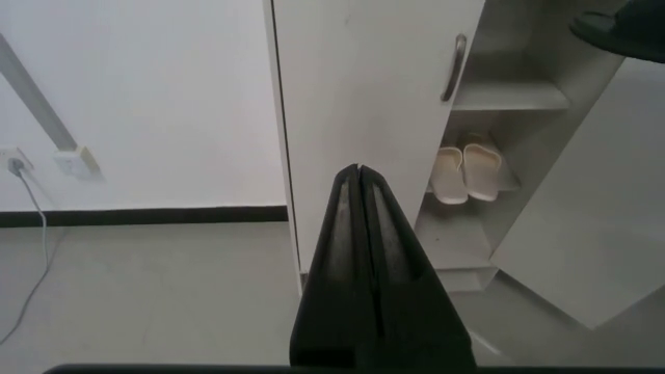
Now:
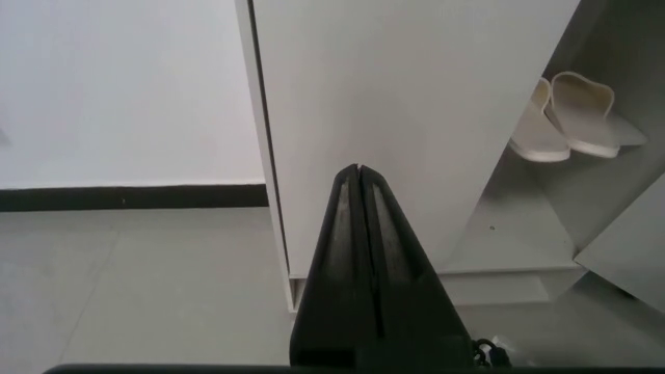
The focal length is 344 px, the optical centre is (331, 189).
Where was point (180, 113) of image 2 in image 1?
[226, 161]
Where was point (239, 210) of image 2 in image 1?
[262, 224]
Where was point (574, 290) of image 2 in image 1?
[497, 282]
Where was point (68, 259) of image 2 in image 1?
[143, 260]
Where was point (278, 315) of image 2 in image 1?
[294, 298]
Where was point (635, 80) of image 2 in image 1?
[515, 151]
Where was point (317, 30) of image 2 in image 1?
[323, 158]
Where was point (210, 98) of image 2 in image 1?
[248, 152]
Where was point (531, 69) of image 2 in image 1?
[428, 168]
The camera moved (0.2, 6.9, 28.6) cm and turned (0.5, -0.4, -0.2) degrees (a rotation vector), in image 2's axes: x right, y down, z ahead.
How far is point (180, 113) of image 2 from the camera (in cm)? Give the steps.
In image 1: (226, 161)
Lens distortion: small
With the camera's turn undone = (226, 161) rotated by (-0.5, 0.4, 0.2) degrees = (229, 164)
Shift in y = 164 - 113 = 51 px
Pixels from centre = 164 - 189 = -25 px
Depth = (focal length * move down - pixels from centre * move ahead) / shift = (344 * 6.9 - (-25) * 28.6) / 51 = (2373.6 - (-715)) / 51 = 3088.6 / 51 = 60.6 cm
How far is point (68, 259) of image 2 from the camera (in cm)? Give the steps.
In image 1: (143, 260)
Lens distortion: small
With the camera's turn undone = (143, 260) rotated by (-0.5, 0.4, 0.2) degrees = (146, 262)
Shift in x = 146 - 68 = 78 px
Pixels from centre = 146 - 331 = -185 px
Depth = (focal length * move right - pixels from centre * move ahead) / shift = (344 * 0.2 - (-185) * 28.6) / 78 = (68.8 - (-5291)) / 78 = 5359.8 / 78 = 68.7 cm
